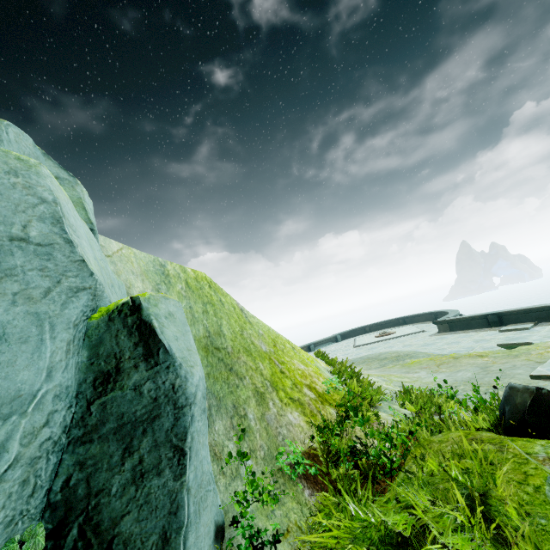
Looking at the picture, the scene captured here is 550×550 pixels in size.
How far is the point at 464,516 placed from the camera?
1.81m

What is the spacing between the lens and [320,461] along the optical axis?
155 inches

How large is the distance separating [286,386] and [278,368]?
42 cm

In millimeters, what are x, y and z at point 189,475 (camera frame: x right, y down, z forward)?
(-823, 1933, 2648)

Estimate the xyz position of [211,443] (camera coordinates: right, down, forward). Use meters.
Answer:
(-0.89, 2.36, 3.86)

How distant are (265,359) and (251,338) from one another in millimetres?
563

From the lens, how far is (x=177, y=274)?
5820 mm

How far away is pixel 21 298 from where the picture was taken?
2.40 m

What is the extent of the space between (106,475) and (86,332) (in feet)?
4.41

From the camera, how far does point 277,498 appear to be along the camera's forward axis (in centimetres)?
318

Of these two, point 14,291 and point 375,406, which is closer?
point 14,291

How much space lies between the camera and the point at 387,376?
9305 mm

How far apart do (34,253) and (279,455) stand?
3.72m

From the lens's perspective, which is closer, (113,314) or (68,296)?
(68,296)

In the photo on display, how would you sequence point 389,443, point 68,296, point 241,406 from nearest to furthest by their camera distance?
point 68,296 < point 389,443 < point 241,406

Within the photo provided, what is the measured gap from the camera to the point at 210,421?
405cm

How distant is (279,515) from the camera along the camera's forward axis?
10.5 ft

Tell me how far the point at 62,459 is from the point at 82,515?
0.49 metres

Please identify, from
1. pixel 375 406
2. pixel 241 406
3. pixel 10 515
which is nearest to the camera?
pixel 10 515

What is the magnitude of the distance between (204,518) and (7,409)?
204 centimetres

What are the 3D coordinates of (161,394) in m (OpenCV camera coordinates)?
(-1.14, 1.21, 2.78)

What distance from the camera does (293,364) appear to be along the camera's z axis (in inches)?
227

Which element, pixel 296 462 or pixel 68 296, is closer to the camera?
pixel 68 296
